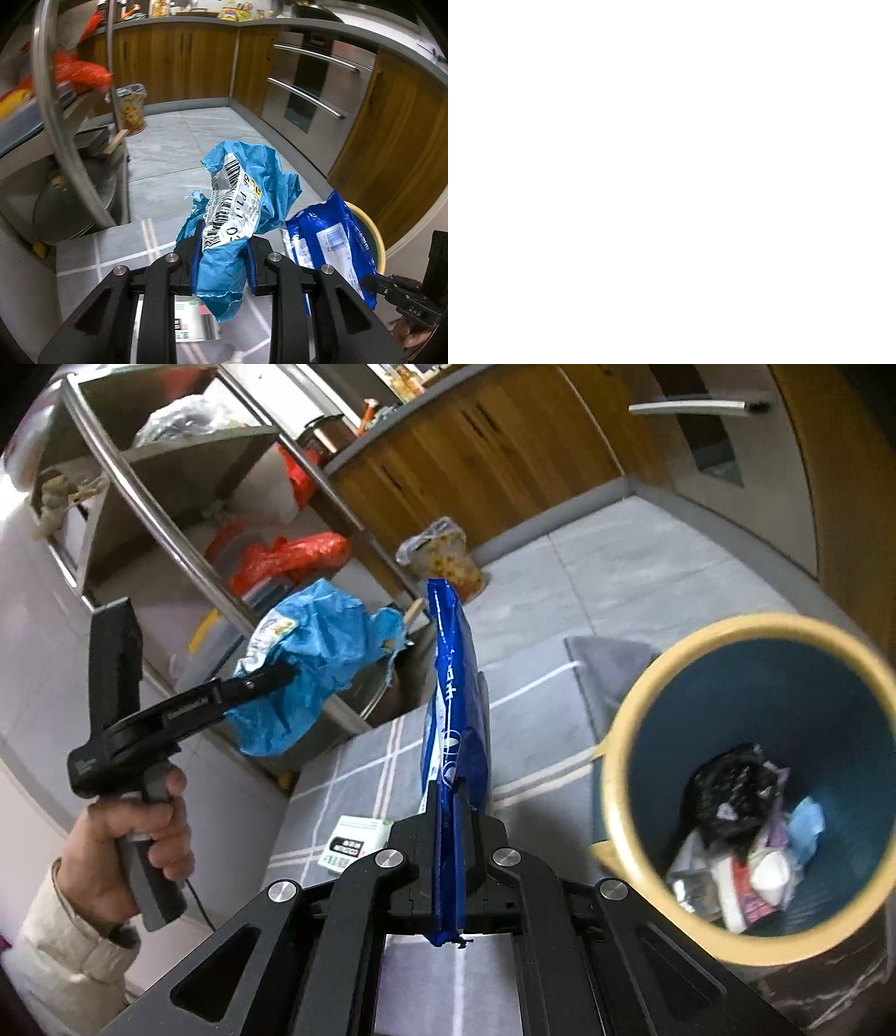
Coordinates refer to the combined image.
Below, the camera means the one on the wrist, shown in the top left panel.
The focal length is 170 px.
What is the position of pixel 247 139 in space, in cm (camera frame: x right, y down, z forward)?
(16.5, -28.7, 106.6)

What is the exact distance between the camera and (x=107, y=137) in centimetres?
56.7

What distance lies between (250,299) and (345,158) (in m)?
0.633

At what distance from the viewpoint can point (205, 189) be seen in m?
0.729

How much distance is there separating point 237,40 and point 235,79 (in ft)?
1.140

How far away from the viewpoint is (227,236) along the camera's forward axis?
8.3 centimetres

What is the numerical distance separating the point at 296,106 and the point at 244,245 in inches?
34.18

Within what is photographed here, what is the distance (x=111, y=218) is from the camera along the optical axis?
317 mm

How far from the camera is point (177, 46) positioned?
0.902m

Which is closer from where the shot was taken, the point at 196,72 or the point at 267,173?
the point at 267,173

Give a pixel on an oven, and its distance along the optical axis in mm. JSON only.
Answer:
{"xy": [316, 86], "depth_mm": 593}

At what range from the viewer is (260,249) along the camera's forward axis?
85 mm

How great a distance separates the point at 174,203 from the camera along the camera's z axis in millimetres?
659

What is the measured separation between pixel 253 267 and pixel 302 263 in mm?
148

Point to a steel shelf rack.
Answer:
(53, 117)

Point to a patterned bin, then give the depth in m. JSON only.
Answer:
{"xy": [131, 109], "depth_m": 0.867}

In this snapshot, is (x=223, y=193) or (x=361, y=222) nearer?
(x=223, y=193)

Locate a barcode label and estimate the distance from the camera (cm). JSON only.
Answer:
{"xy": [238, 201], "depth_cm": 9.6}

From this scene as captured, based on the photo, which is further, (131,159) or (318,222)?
(131,159)

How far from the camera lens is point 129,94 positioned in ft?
2.595

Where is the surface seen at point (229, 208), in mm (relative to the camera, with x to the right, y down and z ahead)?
(4, 13, 93)
